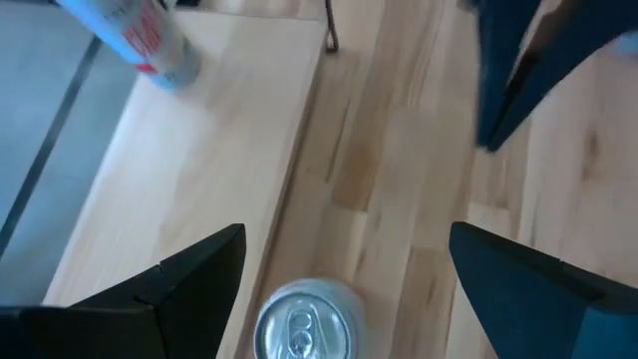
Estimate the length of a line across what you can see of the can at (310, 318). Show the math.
Physical span ≈ 6.1 cm
Endpoints: (258, 318), (364, 318)
Span in pixels = 364 - 258 = 106 px
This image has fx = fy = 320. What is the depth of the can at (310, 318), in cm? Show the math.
Depth = focal length × physical span / span in pixels = 320 × 6.1 / 106 = 18.4 cm
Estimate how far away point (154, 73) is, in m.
0.310
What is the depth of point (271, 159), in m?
0.295
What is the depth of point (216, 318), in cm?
8.4
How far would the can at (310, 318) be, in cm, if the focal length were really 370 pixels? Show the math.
Depth = focal length × physical span / span in pixels = 370 × 6.1 / 106 = 21.3 cm
